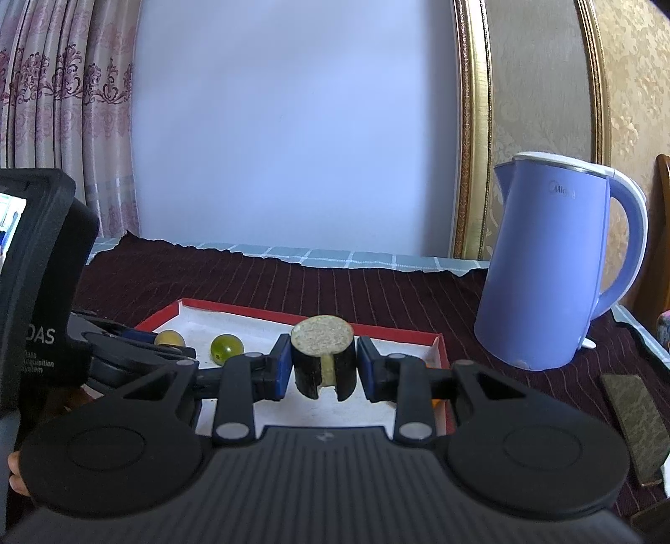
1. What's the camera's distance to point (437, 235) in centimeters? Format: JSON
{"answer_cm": 81}
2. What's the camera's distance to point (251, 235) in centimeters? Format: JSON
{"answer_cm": 99}
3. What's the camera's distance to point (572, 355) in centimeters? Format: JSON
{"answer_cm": 27}
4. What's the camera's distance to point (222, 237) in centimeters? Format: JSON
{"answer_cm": 103}
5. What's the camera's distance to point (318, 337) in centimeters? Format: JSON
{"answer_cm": 13}
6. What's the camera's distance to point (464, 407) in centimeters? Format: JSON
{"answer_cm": 7}
